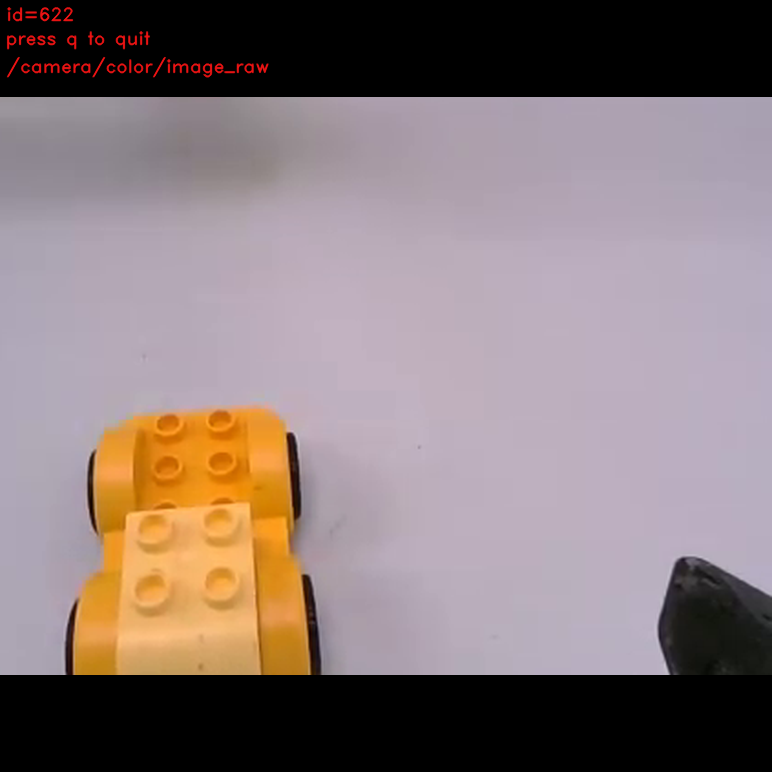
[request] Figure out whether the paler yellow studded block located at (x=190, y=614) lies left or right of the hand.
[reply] My answer: left.
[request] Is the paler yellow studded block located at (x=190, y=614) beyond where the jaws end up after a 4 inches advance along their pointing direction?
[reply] no
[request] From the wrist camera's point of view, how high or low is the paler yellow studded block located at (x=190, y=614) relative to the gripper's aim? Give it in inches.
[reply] You need 2.2 inches down.
